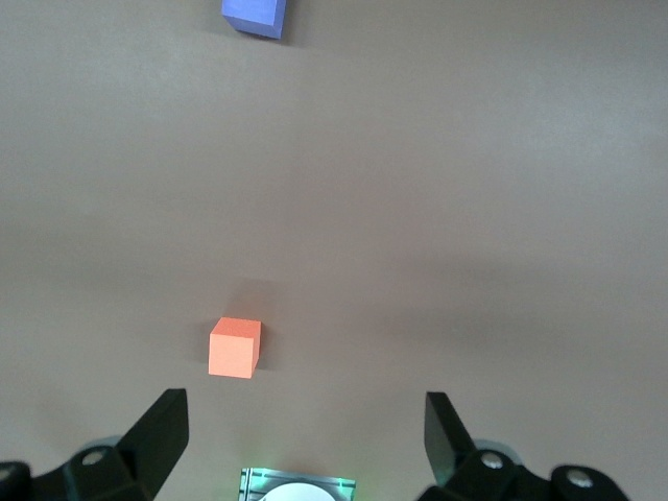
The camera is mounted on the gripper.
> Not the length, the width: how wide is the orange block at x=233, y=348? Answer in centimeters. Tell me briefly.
About 6.9 cm across.
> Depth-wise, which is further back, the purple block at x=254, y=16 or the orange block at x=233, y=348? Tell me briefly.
The orange block, it's more distant.
